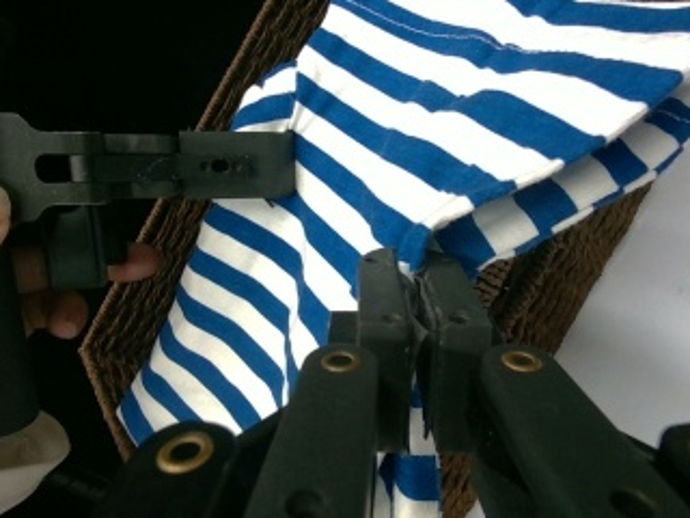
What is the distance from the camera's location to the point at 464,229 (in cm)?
11.4

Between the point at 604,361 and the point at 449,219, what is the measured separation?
18.1cm

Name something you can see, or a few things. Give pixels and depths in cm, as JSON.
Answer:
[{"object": "garment", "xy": [417, 119], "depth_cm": 13.9}]

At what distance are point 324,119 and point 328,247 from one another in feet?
0.167

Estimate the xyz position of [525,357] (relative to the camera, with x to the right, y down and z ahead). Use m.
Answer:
(0.027, 0.015, 0.069)

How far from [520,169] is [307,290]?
0.246 feet

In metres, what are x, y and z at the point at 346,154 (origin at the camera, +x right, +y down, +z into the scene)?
(0.001, -0.035, 0.157)

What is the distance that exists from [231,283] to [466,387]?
11.7cm

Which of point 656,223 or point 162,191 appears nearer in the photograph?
point 162,191

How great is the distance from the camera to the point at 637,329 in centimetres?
22.5

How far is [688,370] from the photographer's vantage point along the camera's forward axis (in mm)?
206

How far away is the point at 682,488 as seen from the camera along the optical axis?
0.050 meters

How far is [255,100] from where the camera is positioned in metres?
0.178

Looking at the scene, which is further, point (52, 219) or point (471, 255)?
point (52, 219)

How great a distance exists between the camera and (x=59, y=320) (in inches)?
6.89

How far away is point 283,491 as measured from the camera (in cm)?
4.8

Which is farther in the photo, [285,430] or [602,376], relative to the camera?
[602,376]

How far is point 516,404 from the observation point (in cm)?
5.9
